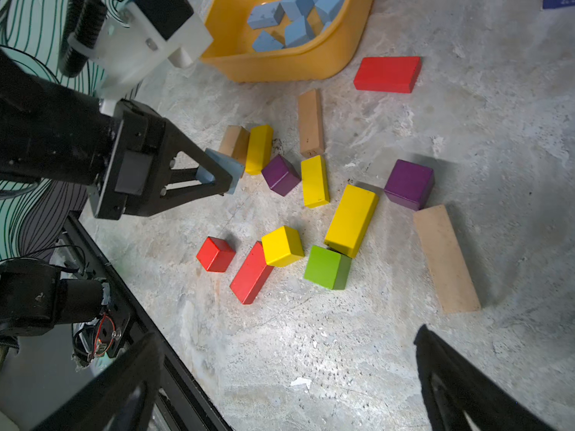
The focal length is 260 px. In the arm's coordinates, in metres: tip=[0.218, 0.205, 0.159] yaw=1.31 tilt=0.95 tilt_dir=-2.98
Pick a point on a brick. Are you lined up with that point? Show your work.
Brick: pixel (452, 284)
Where the gripper would land if it went straight down: (375, 323)
Gap right in the image ≈ 0.062 m
Gap up in the image ≈ 0.028 m
Image right, in the arm's axes = (cos(yaw), sin(yaw)) = (cos(1.31), sin(1.31)) = (0.258, 0.966)
Image up, in the arm's axes = (-sin(yaw), cos(yaw)) = (-0.966, 0.258)
Move = gap right · image right + gap up · image up = 0.062 · (0.258, 0.966) + 0.028 · (-0.966, 0.258) = (-0.011, 0.067) m
Target = tip + move = (0.218, 0.205) + (-0.011, 0.067) = (0.207, 0.272) m
Length of the move = √((-0.011)² + 0.067²) = 0.068 m
Lined up (within 0.02 m)? 0.068 ≥ 0.02, so no
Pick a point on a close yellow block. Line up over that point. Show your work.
Close yellow block: pixel (353, 215)
Where the gripper would land if it went straight down: (375, 323)
Gap right in the image ≈ -0.006 m
Gap up in the image ≈ 0.087 m
Image right, in the arm's axes = (cos(yaw), sin(yaw)) = (cos(1.31), sin(1.31)) = (0.258, 0.966)
Image up, in the arm's axes = (-sin(yaw), cos(yaw)) = (-0.966, 0.258)
Move = gap right · image right + gap up · image up = -0.006 · (0.258, 0.966) + 0.087 · (-0.966, 0.258) = (-0.086, 0.017) m
Target = tip + move = (0.218, 0.205) + (-0.086, 0.017) = (0.132, 0.222) m
Length of the move = √((-0.086)² + 0.017²) = 0.088 m
Already lined up (within 0.02 m)? 0.088 ≥ 0.02, so no
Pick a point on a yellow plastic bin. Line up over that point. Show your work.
Yellow plastic bin: pixel (312, 61)
Where the gripper would land if it went straight down: (375, 323)
Gap right in the image ≈ -0.026 m
Gap up in the image ≈ 0.249 m
Image right, in the arm's axes = (cos(yaw), sin(yaw)) = (cos(1.31), sin(1.31)) = (0.258, 0.966)
Image up, in the arm's axes = (-sin(yaw), cos(yaw)) = (-0.966, 0.258)
Move = gap right · image right + gap up · image up = -0.026 · (0.258, 0.966) + 0.249 · (-0.966, 0.258) = (-0.247, 0.039) m
Target = tip + move = (0.218, 0.205) + (-0.247, 0.039) = (-0.029, 0.244) m
Length of the move = √((-0.247)² + 0.039²) = 0.250 m
Already lined up (within 0.02 m)? 0.250 ≥ 0.02, so no
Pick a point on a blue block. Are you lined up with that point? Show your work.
Blue block: pixel (297, 3)
Where the gripper would land if it went straight down: (375, 323)
Gap right in the image ≈ -0.049 m
Gap up in the image ≈ 0.368 m
Image right, in the arm's axes = (cos(yaw), sin(yaw)) = (cos(1.31), sin(1.31)) = (0.258, 0.966)
Image up, in the arm's axes = (-sin(yaw), cos(yaw)) = (-0.966, 0.258)
Move = gap right · image right + gap up · image up = -0.049 · (0.258, 0.966) + 0.368 · (-0.966, 0.258) = (-0.368, 0.048) m
Target = tip + move = (0.218, 0.205) + (-0.368, 0.048) = (-0.150, 0.253) m
Length of the move = √((-0.368)² + 0.048²) = 0.371 m
Lined up (within 0.02 m)? 0.371 ≥ 0.02, so no
